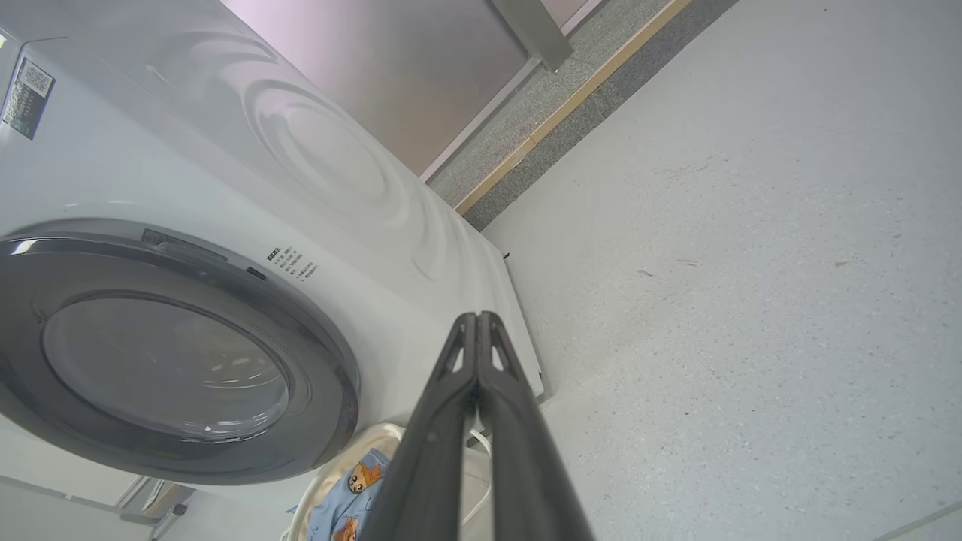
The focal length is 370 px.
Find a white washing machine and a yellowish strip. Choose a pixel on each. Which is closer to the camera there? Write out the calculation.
White washing machine: at (245, 273), depth ~ 39.4 cm
Yellowish strip: at (515, 160), depth ~ 106.1 cm
Depths: 39.4 < 106.1
Answer: white washing machine
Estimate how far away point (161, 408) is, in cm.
56.3
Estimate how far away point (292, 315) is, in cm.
40.8
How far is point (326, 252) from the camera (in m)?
0.413
